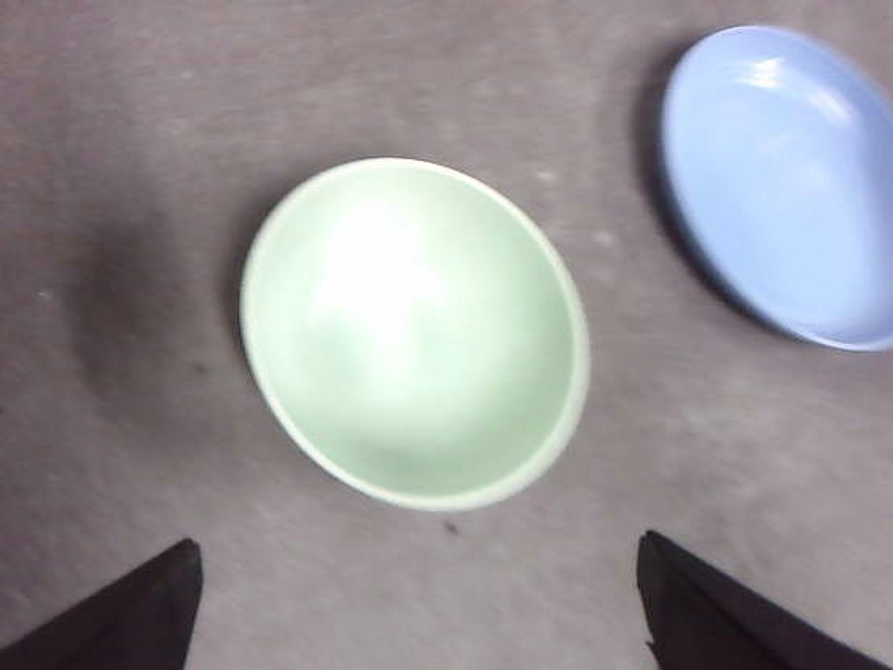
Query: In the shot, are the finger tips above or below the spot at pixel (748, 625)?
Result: above
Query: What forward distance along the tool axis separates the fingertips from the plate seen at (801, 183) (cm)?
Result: 34.8 cm
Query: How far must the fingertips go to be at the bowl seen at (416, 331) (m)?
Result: 0.209 m
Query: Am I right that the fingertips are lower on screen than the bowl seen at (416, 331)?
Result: yes
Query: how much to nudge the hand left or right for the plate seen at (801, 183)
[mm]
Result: 228 mm right
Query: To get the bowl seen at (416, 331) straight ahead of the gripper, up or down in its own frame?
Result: down
